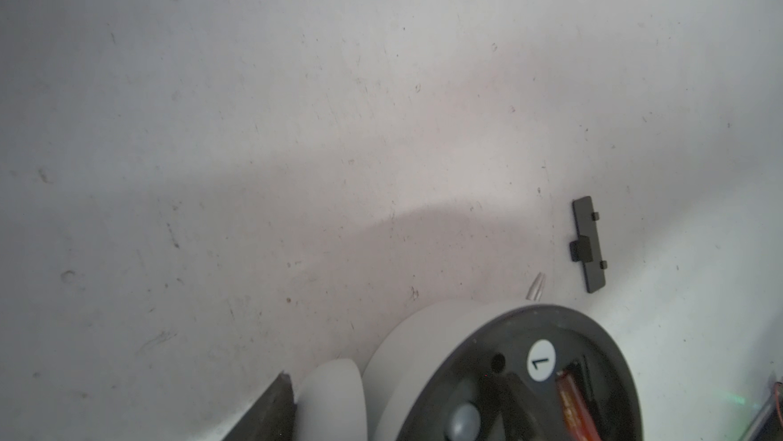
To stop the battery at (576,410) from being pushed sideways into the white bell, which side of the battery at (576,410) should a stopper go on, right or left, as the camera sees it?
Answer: left
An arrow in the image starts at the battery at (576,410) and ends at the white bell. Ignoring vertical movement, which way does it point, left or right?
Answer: left
